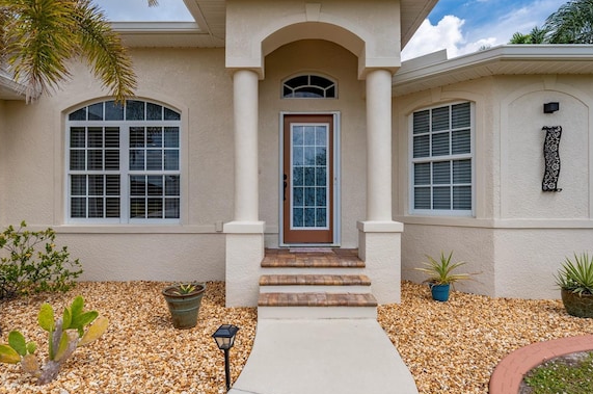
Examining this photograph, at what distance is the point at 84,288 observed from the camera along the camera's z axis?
19.6 ft

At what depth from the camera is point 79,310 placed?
324 centimetres

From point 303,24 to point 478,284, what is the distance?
4982 millimetres

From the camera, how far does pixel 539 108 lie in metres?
5.23

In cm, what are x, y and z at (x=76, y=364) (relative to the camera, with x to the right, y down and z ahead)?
(-213, 162, 336)

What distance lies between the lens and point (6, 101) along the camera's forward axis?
6410 millimetres

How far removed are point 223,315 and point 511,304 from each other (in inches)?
169

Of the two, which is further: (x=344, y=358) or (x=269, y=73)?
(x=269, y=73)

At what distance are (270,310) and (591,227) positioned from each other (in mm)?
5245

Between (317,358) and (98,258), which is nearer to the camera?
(317,358)

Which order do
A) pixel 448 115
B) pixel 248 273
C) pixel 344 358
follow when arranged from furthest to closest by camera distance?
pixel 448 115 → pixel 248 273 → pixel 344 358

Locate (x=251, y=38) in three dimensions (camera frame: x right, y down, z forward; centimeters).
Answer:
(-65, -231, 482)

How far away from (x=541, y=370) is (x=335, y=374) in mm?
2056

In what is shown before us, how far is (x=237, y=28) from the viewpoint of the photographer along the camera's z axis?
189 inches

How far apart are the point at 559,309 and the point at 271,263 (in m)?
4.28

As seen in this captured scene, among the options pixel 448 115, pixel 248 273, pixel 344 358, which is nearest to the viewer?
pixel 344 358

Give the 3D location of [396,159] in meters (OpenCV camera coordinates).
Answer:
(1.93, -0.73, 6.38)

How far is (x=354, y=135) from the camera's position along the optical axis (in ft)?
20.7

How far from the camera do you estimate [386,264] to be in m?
4.91

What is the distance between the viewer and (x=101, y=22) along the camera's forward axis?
4.96 metres

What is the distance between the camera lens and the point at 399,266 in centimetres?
491

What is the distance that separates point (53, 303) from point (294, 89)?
17.5ft

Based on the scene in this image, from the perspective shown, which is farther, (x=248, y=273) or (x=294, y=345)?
(x=248, y=273)
